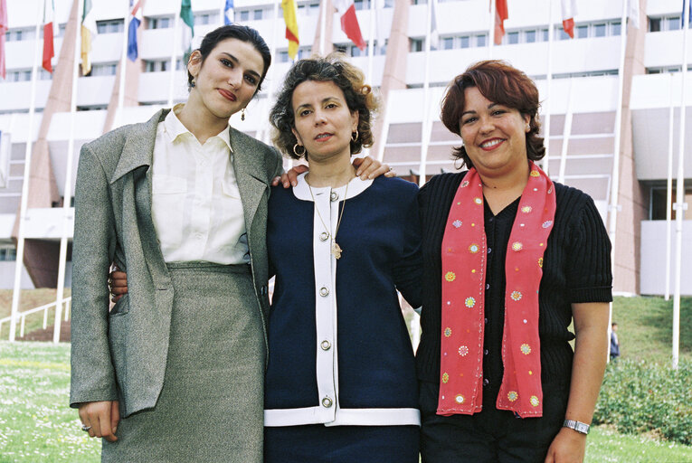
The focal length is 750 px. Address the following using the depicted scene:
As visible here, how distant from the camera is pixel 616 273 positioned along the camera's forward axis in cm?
2439

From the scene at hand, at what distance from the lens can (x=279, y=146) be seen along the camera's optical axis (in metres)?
3.81

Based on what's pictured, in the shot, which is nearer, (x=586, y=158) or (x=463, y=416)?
(x=463, y=416)

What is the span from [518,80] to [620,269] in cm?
2324

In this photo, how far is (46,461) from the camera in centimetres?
630

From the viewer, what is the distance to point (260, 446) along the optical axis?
10.5 ft

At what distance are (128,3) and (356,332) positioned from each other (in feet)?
60.4

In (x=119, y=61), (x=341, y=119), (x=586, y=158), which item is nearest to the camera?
(x=341, y=119)

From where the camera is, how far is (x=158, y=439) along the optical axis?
10.1 feet

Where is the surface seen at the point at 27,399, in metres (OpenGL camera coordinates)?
(-4.03, -2.12, -9.46)

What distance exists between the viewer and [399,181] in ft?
11.5

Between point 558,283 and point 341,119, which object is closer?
point 558,283

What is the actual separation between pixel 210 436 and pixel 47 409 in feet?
21.2

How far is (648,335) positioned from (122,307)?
1827cm

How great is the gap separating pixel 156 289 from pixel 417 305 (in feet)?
3.77

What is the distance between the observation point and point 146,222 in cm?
320

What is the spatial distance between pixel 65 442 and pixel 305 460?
4.84 meters

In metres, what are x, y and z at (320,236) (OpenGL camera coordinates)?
(-0.11, -0.02, -3.30)

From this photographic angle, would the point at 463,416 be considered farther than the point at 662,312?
No

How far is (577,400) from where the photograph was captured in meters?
2.85

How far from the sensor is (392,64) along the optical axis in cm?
2803

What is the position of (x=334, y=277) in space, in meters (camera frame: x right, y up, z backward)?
(-0.05, -0.20, -3.24)

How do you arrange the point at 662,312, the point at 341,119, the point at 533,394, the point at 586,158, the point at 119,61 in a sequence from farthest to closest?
the point at 119,61, the point at 586,158, the point at 662,312, the point at 341,119, the point at 533,394
